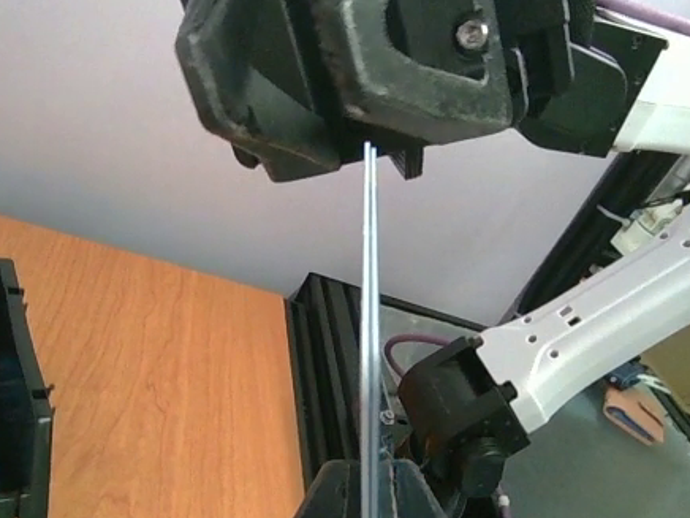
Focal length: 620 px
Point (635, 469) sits six hundred ninety-nine millimetres from the camera.
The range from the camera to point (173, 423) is four hundred sixty-seven millimetres.
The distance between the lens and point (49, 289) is five hundred twenty-seven millimetres.
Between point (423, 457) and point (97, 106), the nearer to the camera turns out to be point (423, 457).
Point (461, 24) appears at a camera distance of one hundred thirty-six millimetres.
